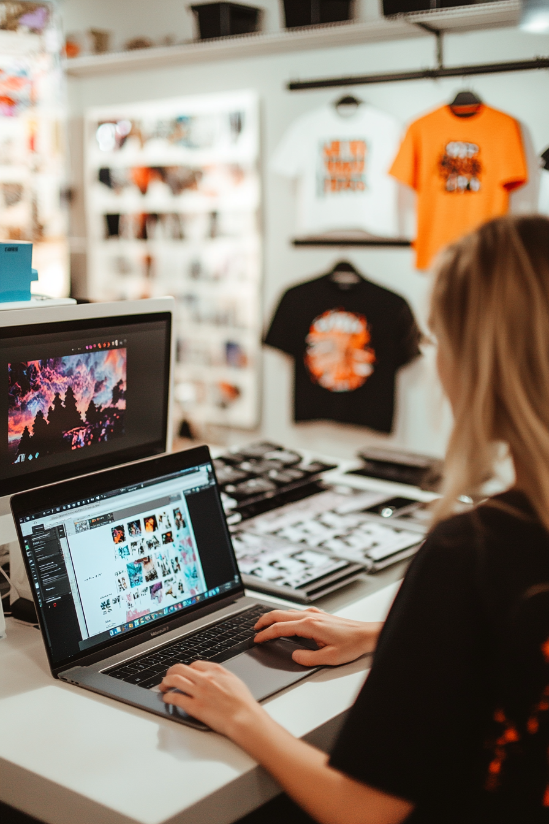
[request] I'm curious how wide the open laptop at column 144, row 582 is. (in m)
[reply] 0.39 metres wide.
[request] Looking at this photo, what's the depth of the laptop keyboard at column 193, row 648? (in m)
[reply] 1.66 metres or so.
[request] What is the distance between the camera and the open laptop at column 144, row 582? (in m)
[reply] 1.68 metres.
